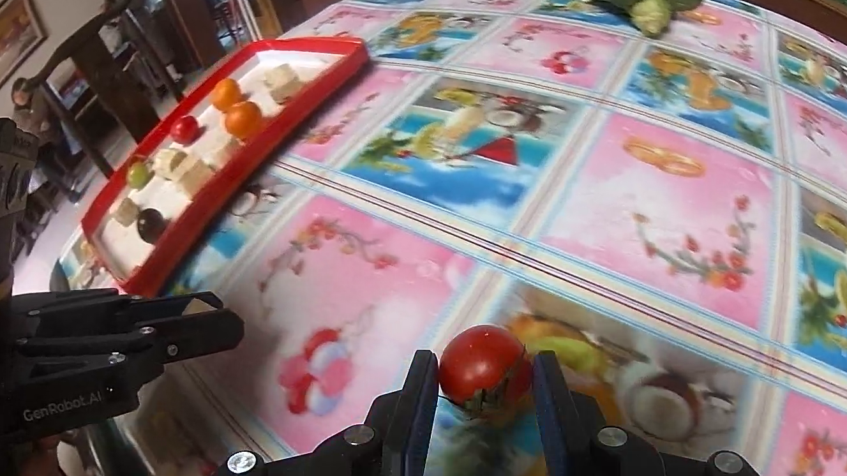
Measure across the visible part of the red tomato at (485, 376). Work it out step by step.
Actual size ≈ 2.8 cm
Opposite edges: (466, 329), (500, 410)
Size in pixels = √((500 - 466)² + (410 - 329)²) = 88 px
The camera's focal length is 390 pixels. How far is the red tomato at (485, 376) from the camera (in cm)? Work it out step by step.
Distance from the camera = focal length · actual size / size in pixels = 390 · 2.8 / 88 = 12.4 cm
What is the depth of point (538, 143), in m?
0.24
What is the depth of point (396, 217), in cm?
21.4
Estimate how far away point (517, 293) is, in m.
0.18
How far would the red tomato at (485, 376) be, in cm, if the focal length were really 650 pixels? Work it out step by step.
Distance from the camera = focal length · actual size / size in pixels = 650 · 2.8 / 88 = 20.7 cm
